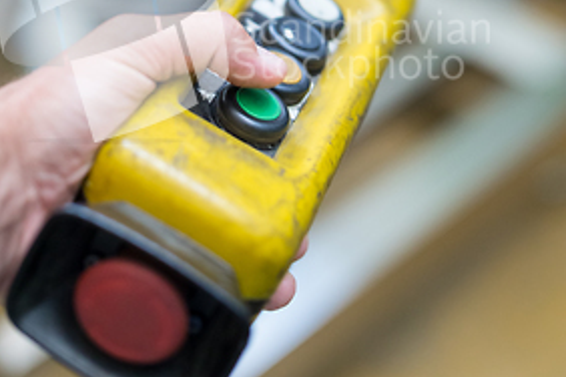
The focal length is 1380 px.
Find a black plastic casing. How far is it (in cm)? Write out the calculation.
Pixel: (93, 363)
Opposite edges: (33, 247), (227, 373)
Apparent span = sqrt((227 - 33)^2 + (373 - 247)^2) = 231 px
True span: about 8.5 cm
Depth = focal length * true span / apparent span = 1380 * 8.5 / 231 = 50.8 cm
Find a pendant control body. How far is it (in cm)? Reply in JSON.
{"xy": [217, 181], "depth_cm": 49.8}
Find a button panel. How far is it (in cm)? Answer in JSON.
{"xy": [296, 45], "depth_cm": 54.8}
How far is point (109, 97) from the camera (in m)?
0.514
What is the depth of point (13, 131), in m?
0.526
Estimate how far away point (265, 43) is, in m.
0.545
